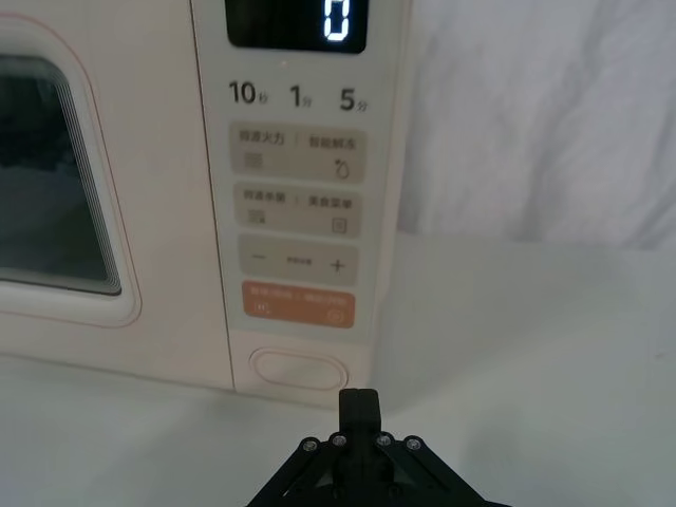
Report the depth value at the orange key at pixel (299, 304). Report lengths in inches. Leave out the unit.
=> 8.8
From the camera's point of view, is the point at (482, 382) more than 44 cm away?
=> no
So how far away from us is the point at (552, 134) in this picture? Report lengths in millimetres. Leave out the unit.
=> 485
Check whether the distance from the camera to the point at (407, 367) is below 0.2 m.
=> no
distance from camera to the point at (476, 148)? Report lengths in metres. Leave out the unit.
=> 0.501
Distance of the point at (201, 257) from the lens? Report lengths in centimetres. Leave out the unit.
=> 21.3
